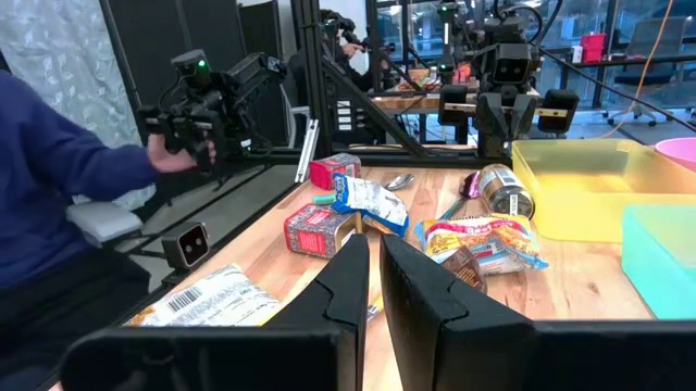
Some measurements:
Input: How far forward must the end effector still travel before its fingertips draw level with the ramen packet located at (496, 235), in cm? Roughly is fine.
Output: Roughly 22 cm.
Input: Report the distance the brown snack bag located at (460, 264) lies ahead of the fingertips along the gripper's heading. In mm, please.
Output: Roughly 178 mm.
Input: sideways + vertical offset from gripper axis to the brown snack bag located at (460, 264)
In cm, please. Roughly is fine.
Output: 9 cm to the right, 12 cm down.
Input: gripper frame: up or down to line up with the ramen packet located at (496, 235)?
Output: Down.
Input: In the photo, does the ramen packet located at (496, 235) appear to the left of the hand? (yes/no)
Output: No.
